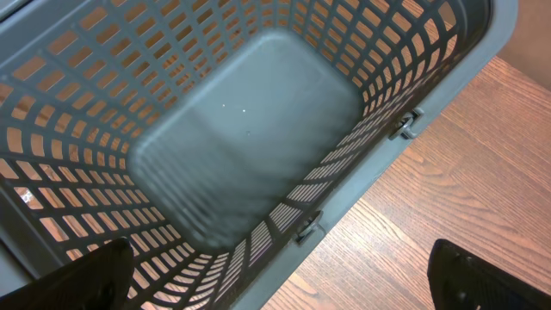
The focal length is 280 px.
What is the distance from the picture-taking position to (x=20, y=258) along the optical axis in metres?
0.177

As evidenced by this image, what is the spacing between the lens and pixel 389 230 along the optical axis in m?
0.456

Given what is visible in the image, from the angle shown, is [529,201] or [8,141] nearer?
[8,141]

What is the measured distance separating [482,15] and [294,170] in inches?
11.69

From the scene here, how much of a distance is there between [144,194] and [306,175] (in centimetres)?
25.3

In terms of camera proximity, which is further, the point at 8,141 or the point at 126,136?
the point at 126,136

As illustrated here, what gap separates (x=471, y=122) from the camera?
0.498 metres

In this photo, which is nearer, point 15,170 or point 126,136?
point 15,170

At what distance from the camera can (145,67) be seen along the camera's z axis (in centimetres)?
34.5

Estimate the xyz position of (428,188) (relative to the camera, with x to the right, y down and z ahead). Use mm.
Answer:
(257, 54, 472)

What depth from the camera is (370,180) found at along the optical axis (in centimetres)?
19.8

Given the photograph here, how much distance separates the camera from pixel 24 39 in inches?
8.80

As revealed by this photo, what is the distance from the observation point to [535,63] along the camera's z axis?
492 millimetres

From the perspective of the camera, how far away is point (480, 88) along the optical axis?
1.678 ft

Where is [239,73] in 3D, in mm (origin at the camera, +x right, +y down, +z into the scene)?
(-64, -141, 478)

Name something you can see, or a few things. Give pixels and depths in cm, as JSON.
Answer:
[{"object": "grey basket", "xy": [259, 139], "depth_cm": 45.9}]

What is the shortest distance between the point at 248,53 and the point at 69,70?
0.281 meters

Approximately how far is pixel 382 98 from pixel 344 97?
0.251 ft
